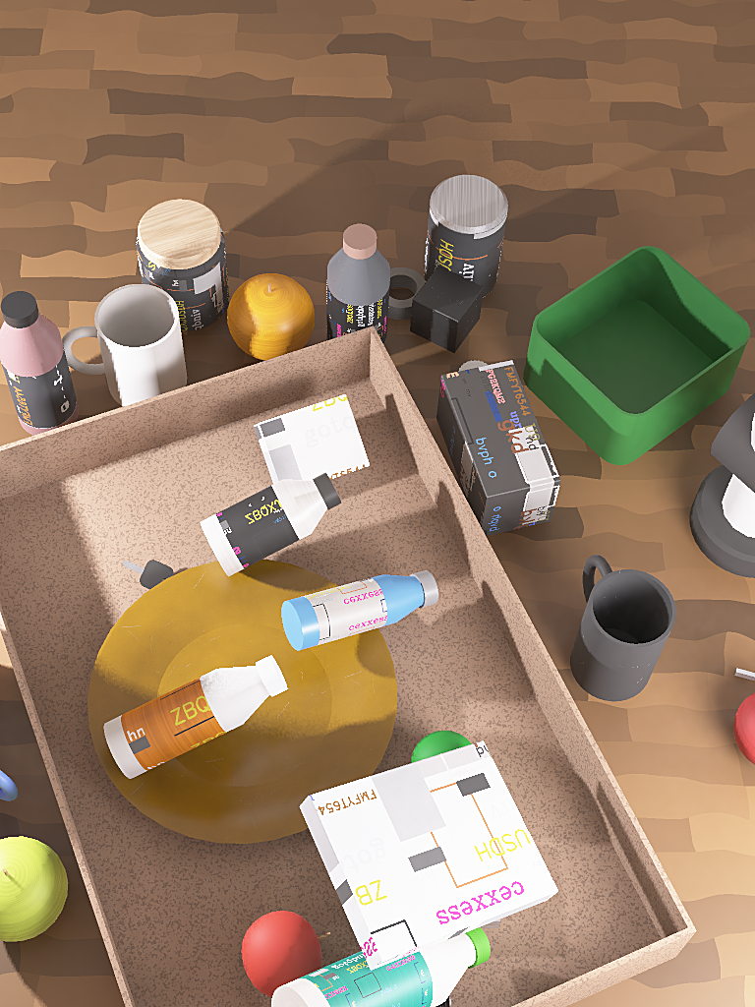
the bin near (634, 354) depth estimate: 145 centimeters
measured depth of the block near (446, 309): 141 centimeters
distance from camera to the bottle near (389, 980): 104 centimeters
